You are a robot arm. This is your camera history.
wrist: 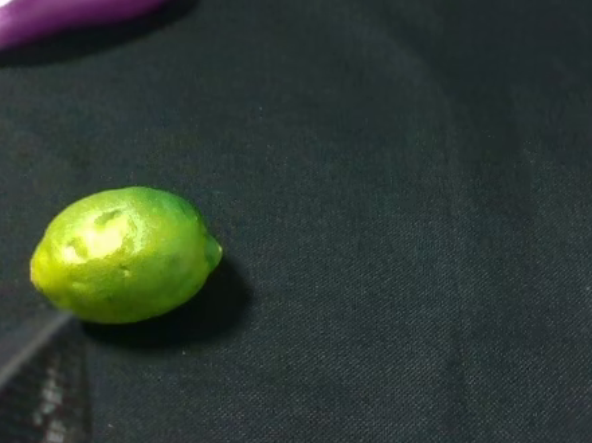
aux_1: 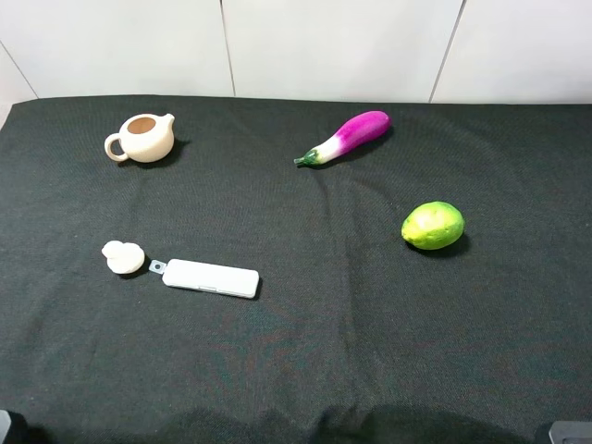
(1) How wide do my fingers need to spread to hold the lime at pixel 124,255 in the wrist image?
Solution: 0.071 metres
